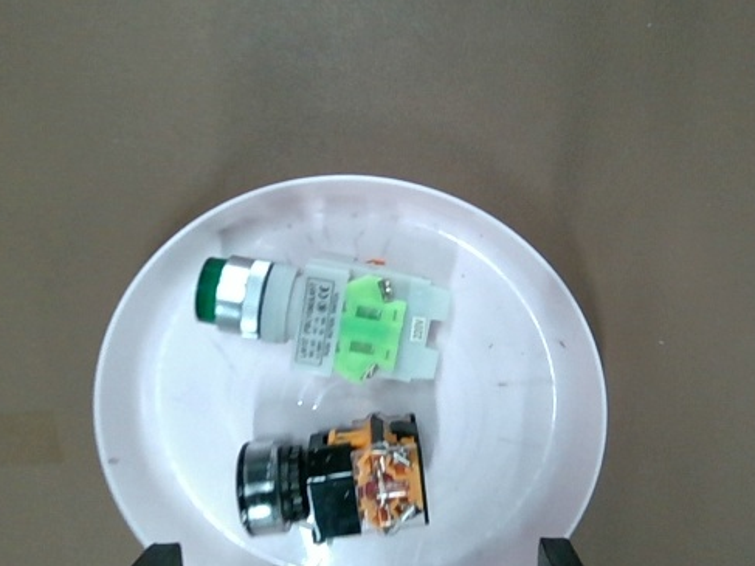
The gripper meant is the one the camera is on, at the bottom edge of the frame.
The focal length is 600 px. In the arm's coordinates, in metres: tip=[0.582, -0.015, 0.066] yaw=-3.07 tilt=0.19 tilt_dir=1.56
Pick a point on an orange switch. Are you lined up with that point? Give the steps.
Orange switch: pixel (337, 484)
Spot straight below the gripper: (374, 465)
Gap right in the picture ≈ -0.013 m
Gap up in the picture ≈ -0.006 m
Picture right, in the arm's axes = (cos(yaw), sin(yaw)) = (cos(-3.07), sin(-3.07)) = (-0.997, -0.072)
Picture up, in the arm's axes = (-sin(yaw), cos(yaw)) = (0.072, -0.997)
Move = gap right × picture right + gap up × picture up = -0.013 × (-0.997, -0.072) + (-0.006) × (0.072, -0.997) = (0.013, 0.007) m
New position = tip + move = (0.582, -0.015) + (0.013, 0.007) = (0.595, -0.008) m
Length of the move = √(0.013² + 0.007²) = 0.015 m
Lined up (within 0.02 m)? 0.015 < 0.02, so yes
